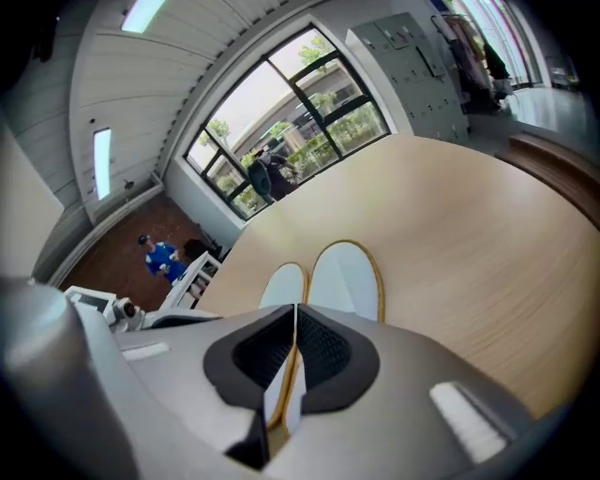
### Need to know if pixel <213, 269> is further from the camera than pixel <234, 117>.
yes

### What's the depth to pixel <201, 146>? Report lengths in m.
2.28

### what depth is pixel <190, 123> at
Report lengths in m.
1.71

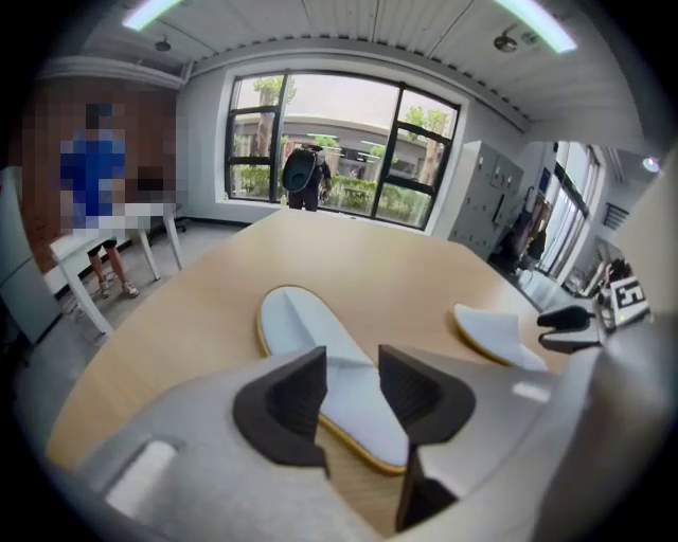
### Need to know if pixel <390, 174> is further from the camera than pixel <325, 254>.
yes

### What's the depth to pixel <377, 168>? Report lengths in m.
2.12

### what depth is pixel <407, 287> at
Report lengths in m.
0.34

